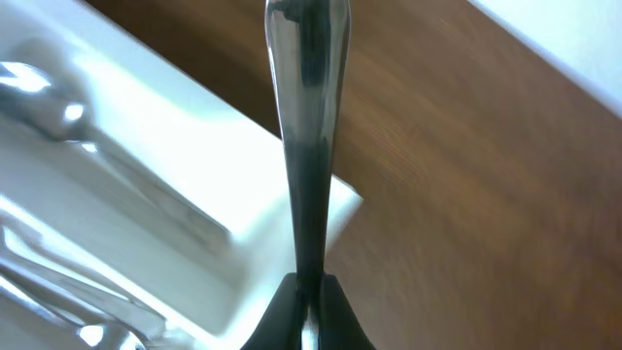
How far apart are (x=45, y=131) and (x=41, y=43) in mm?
62

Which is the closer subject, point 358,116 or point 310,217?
point 310,217

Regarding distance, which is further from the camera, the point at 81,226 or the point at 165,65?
the point at 81,226

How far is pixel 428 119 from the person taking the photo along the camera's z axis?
242 mm

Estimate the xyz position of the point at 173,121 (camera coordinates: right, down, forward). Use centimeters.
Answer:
(-9.8, -3.9, 23.0)

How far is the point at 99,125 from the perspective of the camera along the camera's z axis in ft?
0.736

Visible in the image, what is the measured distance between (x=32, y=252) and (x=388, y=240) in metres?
0.255

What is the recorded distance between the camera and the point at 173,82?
0.183m

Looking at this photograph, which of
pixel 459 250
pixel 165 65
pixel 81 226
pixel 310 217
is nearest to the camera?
pixel 310 217

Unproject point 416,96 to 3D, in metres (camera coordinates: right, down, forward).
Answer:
(0.083, -0.059, 0.242)

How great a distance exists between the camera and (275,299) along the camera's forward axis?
0.075m

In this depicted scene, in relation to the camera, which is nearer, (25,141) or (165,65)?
(165,65)

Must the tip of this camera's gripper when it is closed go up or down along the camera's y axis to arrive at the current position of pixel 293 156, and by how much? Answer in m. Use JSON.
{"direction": "up", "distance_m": 0.040}

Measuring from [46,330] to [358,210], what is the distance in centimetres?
23.4

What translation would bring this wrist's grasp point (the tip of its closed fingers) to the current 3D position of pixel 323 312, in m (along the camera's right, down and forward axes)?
(0.003, -0.005, -0.026)

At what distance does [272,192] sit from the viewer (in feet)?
0.766

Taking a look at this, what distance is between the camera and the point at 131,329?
8.67 inches

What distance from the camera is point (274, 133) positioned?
0.766 feet

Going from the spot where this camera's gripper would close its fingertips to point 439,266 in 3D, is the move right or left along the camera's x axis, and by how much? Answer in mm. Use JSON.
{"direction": "right", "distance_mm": 100}

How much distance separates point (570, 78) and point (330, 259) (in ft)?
0.778

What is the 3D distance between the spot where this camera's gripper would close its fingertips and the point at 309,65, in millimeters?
64

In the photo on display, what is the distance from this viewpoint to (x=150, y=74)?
0.182 metres

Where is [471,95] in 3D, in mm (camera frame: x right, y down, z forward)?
(128, -61, 245)

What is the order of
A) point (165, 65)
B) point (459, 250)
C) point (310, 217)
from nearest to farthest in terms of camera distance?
point (310, 217) → point (165, 65) → point (459, 250)

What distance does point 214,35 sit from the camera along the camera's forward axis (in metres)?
0.236

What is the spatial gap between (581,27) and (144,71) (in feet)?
0.932
